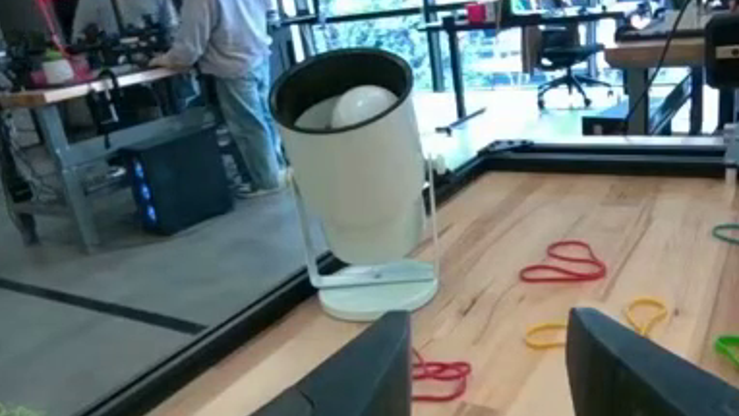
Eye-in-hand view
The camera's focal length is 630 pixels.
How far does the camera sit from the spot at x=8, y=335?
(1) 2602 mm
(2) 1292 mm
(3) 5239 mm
1
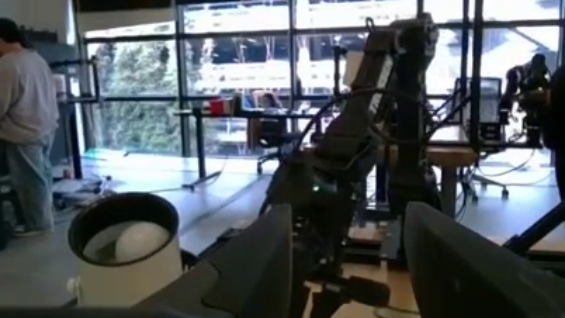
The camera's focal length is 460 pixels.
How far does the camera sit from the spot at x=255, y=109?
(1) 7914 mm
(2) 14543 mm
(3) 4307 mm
3
